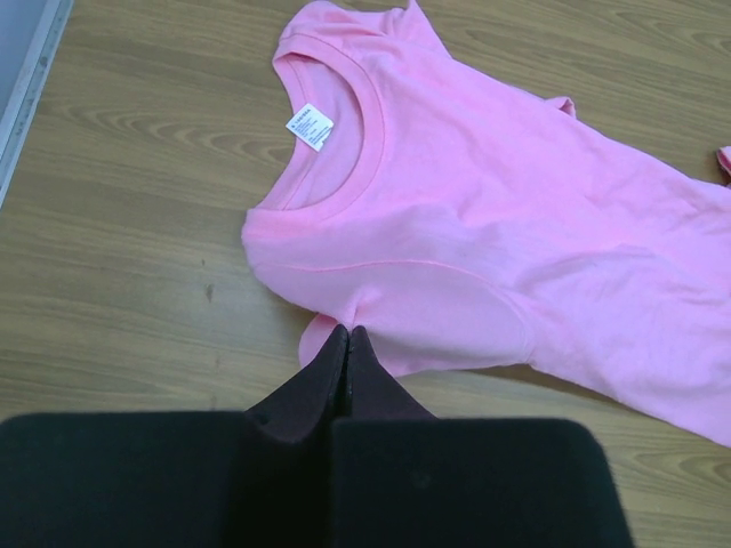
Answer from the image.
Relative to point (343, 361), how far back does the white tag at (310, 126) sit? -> 287 millimetres behind.
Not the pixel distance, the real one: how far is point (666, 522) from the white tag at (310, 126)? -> Somewhere around 472 millimetres.
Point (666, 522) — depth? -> The depth is 391 millimetres.
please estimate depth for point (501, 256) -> It's about 386 millimetres away.
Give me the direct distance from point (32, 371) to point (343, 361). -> About 337 millimetres, straight-line.
